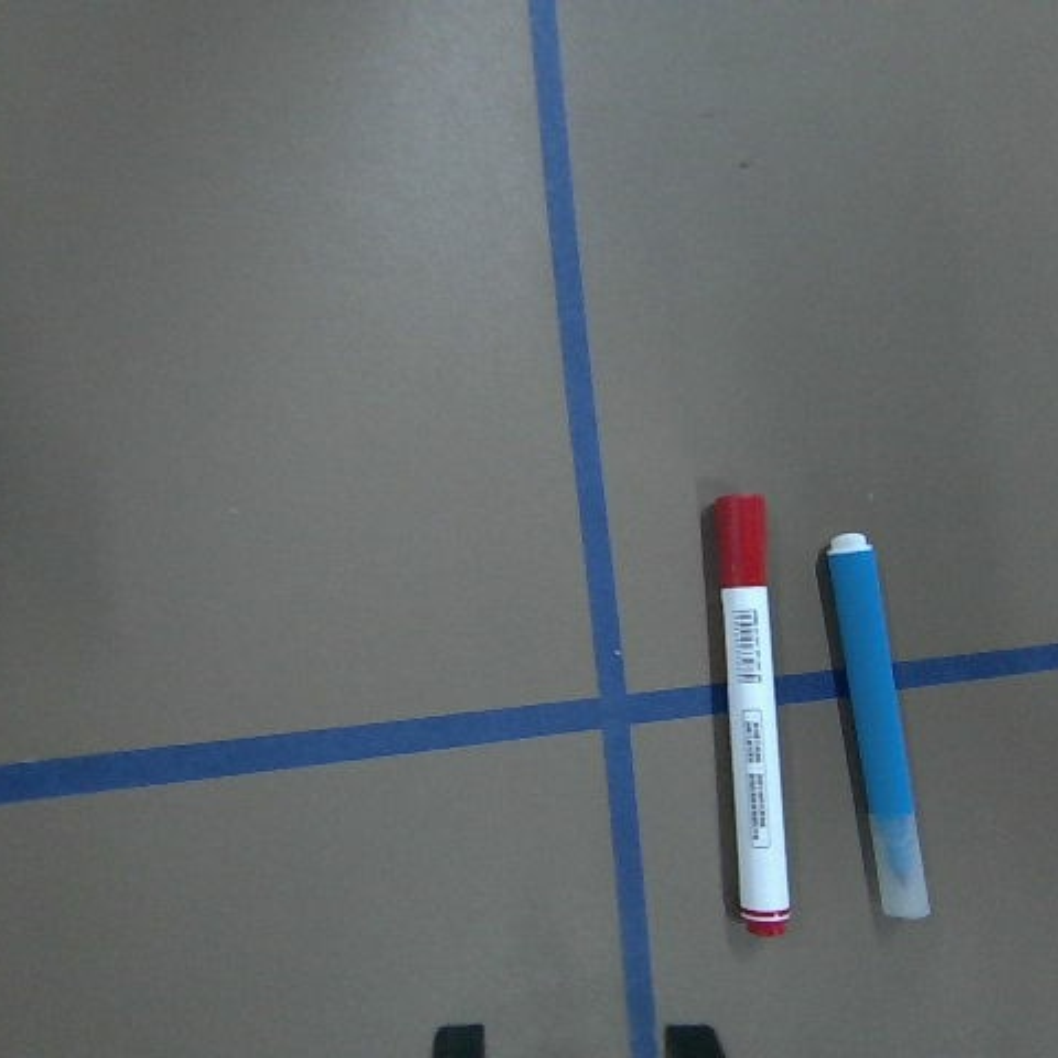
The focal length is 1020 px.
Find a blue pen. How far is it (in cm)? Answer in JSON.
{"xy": [851, 556], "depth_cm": 34.9}
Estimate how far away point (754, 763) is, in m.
0.327
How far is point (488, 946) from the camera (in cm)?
30.4
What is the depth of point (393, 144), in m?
0.315
